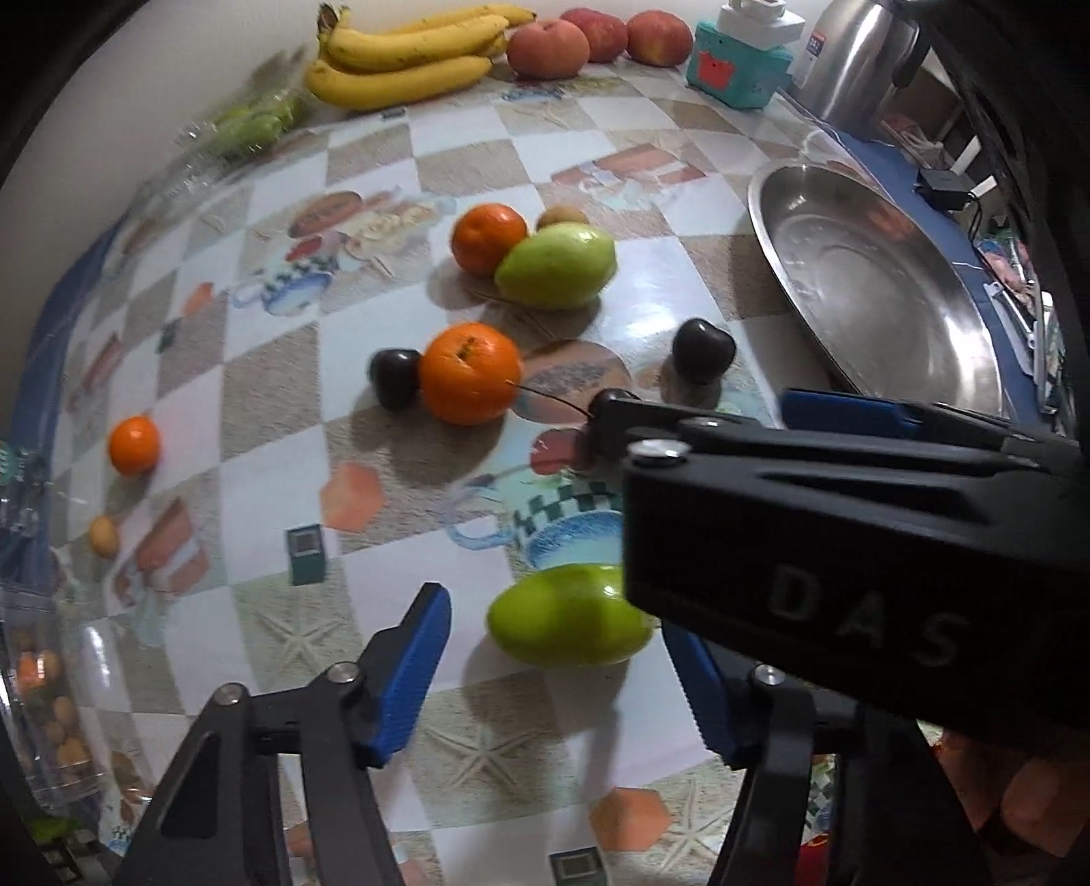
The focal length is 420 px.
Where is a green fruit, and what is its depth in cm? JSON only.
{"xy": [558, 268], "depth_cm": 15.8}
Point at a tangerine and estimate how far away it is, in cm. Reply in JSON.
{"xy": [471, 370], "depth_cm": 14.4}
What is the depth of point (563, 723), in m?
0.147
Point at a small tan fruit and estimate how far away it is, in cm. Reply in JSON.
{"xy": [558, 213], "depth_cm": 17.8}
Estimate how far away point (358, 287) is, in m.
0.188
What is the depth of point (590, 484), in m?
0.170
